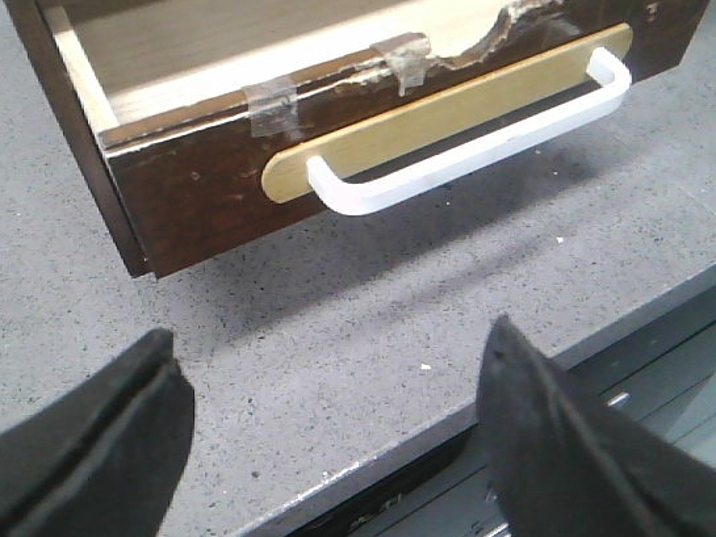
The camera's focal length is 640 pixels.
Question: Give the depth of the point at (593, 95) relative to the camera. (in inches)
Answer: Looking through the camera, the point at (593, 95) is about 11.6 inches away.

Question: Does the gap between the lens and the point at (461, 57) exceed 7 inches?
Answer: yes

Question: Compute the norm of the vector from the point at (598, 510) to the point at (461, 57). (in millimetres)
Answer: Going straight from the point at (598, 510) to the point at (461, 57) covers 236 millimetres.

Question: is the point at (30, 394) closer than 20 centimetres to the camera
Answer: no

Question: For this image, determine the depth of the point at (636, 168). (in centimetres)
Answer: The z-distance from the camera to the point at (636, 168) is 48.1 centimetres.

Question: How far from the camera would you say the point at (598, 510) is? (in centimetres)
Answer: The point at (598, 510) lies at roughly 8.0 centimetres from the camera.

